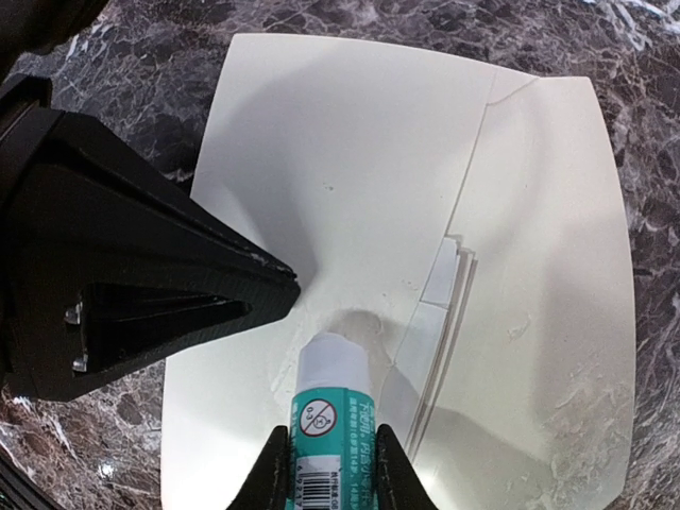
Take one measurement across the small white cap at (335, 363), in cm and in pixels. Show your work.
Real size ≈ 1.9 cm
Endpoints: (299, 363), (368, 364)
Size in the image = √((368 - 299)² + (364 - 363)²) = 69 px
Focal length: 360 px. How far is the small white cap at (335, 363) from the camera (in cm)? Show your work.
Distance = focal length × real size / size in the image = 360 × 1.9 / 69 = 9.9 cm
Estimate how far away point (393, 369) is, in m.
0.109
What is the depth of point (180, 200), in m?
0.084
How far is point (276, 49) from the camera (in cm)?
11.5
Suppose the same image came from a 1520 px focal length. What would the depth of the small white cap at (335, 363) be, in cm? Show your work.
Distance = focal length × real size / size in the image = 1520 × 1.9 / 69 = 41.9 cm
